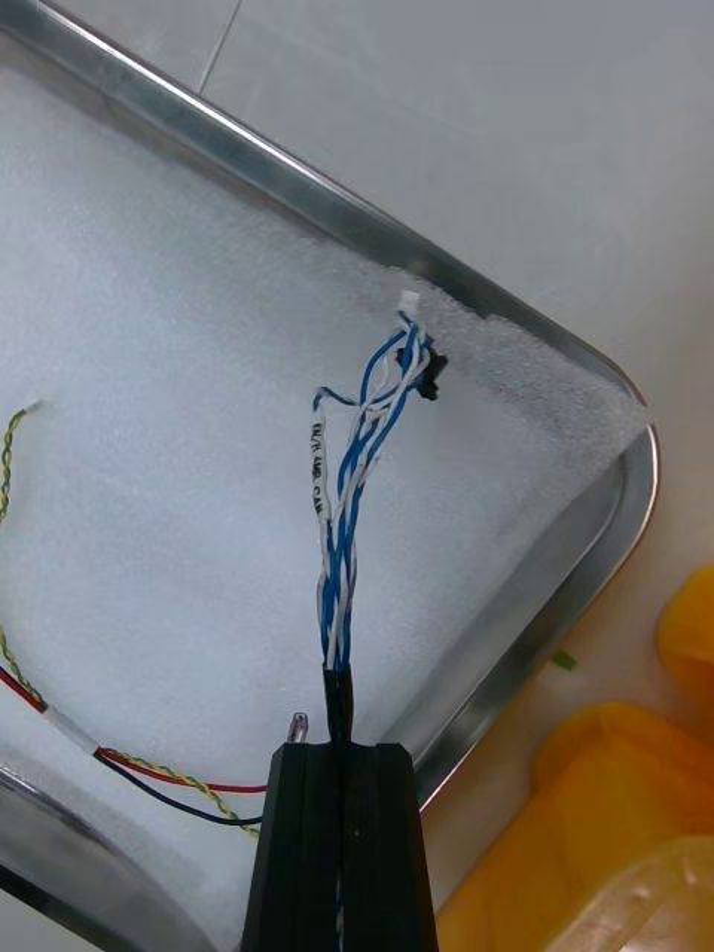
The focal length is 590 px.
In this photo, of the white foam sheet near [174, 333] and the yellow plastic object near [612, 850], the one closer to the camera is the yellow plastic object.
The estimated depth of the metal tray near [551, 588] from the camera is 0.161m.
